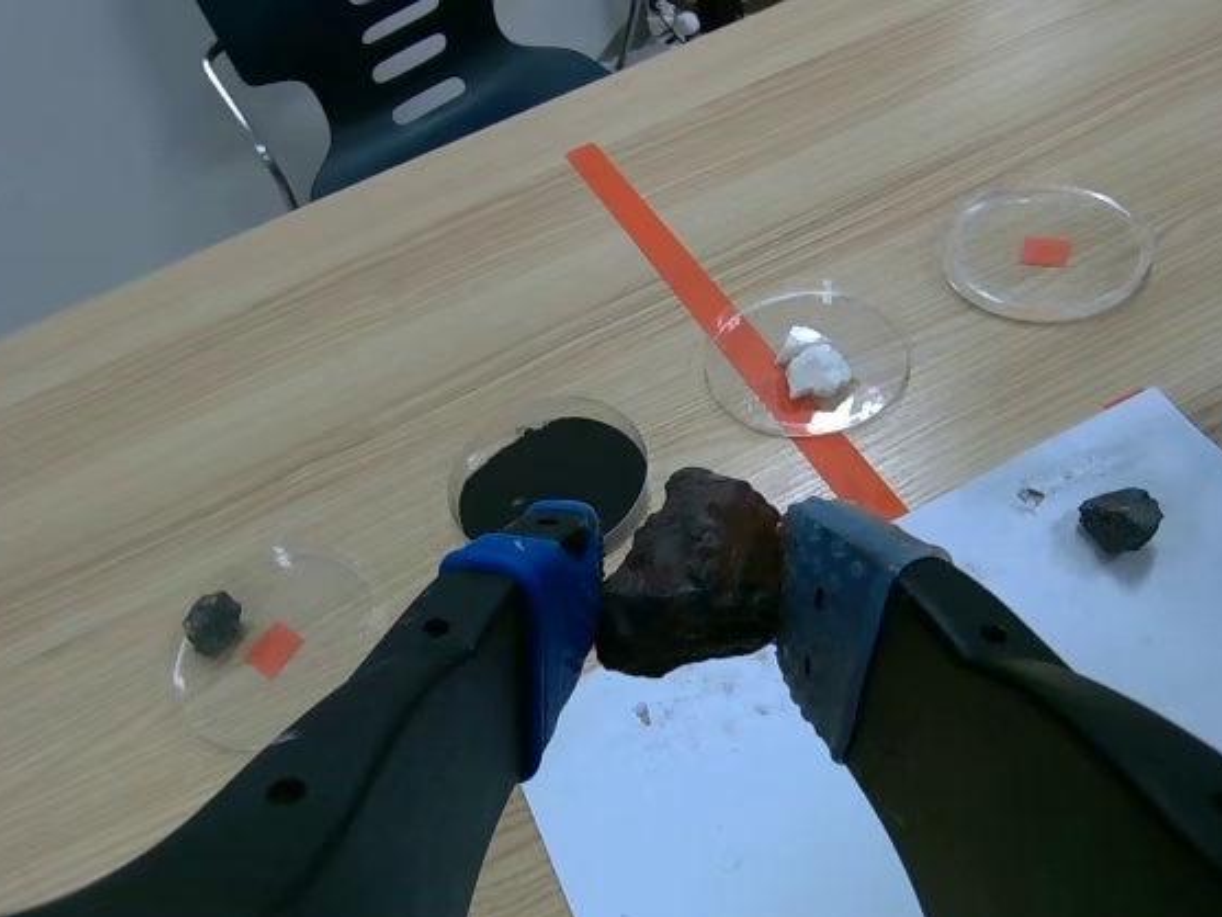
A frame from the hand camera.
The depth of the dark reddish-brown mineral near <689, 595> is 14.3 centimetres.
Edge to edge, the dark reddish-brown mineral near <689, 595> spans 2.8 centimetres.
